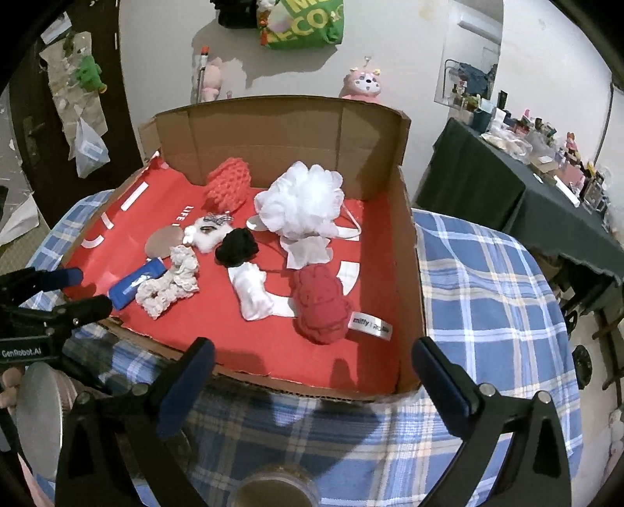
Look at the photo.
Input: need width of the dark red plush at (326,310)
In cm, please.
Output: roughly 4.0 cm
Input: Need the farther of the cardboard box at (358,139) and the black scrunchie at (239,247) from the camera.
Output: The cardboard box is further.
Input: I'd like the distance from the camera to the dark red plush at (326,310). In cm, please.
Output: It's about 17.5 cm away.
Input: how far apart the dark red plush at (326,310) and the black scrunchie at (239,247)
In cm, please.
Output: About 10.3 cm, straight-line.
